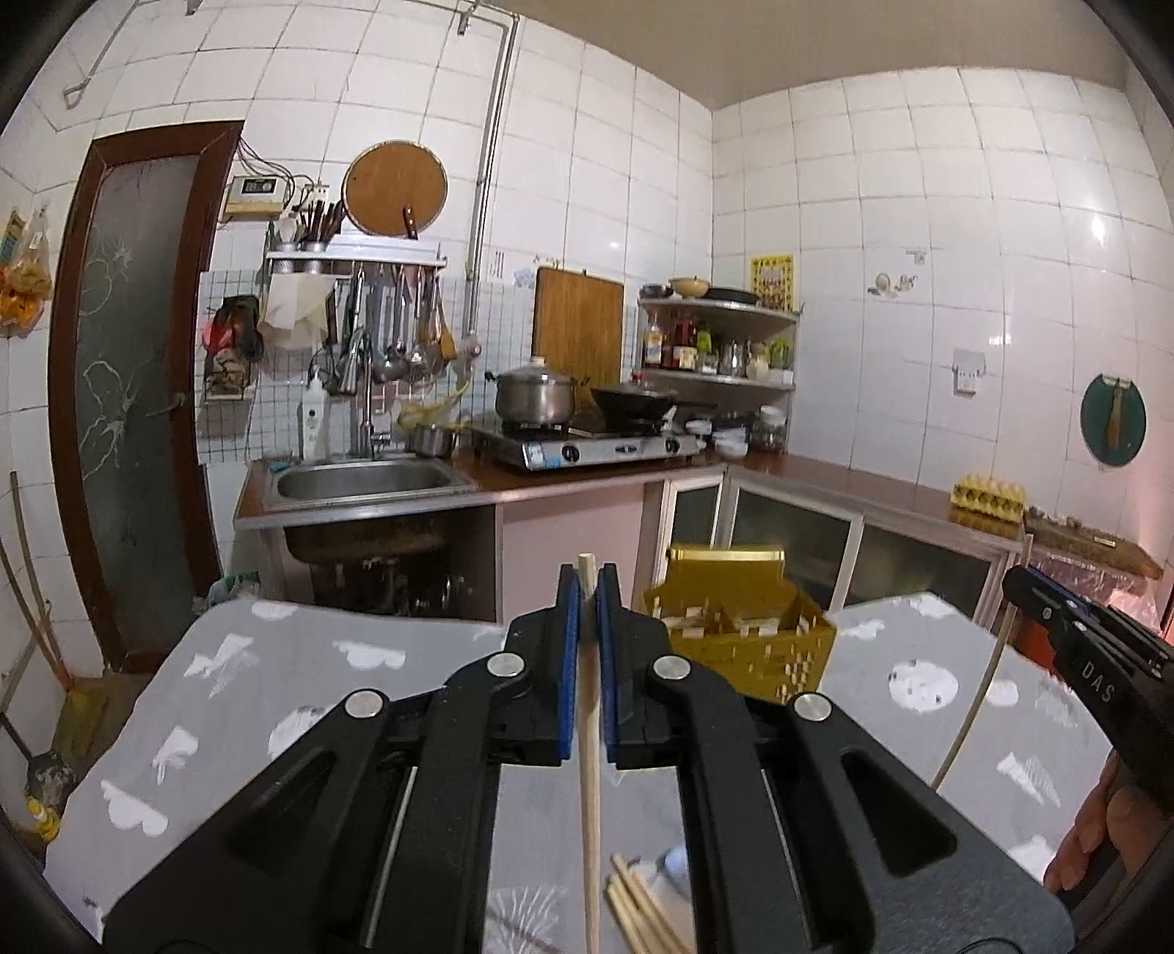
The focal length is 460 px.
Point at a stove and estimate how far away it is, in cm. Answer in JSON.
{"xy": [588, 442], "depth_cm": 131.5}
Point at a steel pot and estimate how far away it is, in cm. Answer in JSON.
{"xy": [536, 395], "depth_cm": 130.7}
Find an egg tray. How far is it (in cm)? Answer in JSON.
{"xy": [976, 492], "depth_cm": 110.5}
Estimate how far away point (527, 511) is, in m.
1.171
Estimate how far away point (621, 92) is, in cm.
165.6
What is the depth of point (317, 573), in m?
1.320
